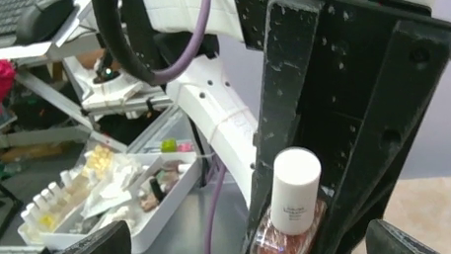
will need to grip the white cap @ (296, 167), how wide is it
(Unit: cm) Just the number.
1.5

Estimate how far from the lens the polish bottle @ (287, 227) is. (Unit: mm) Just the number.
155

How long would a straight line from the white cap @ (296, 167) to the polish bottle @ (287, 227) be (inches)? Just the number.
1.0

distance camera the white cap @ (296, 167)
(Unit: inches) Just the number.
5.6

